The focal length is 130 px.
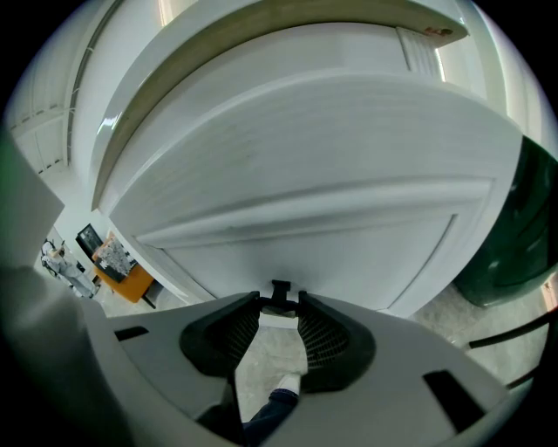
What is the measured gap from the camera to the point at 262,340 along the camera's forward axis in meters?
0.46

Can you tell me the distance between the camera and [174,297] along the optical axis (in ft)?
2.44

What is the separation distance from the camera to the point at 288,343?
0.43m
